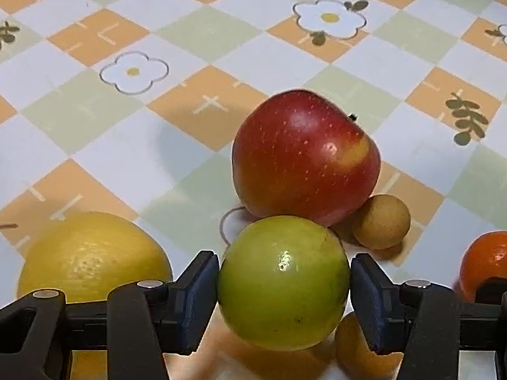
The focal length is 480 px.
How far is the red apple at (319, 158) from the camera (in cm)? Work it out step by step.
Real size ≈ 6.1 cm
Edges: (232, 147), (381, 167)
Apparent size = √((381 − 232)² + (167 − 147)²) = 150 px
Depth = focal length × real size ÷ apparent size = 480 × 6.1 ÷ 150 = 19.5 cm
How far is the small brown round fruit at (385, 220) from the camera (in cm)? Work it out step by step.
Real size ≈ 2.7 cm
Edges: (361, 245), (404, 203)
Apparent size = √((404 − 361)² + (245 − 203)²) = 60 px
Depth = focal length × real size ÷ apparent size = 480 × 2.7 ÷ 60 = 21.6 cm
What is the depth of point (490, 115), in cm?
29.4
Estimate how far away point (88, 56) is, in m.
0.290
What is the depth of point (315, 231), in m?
0.145
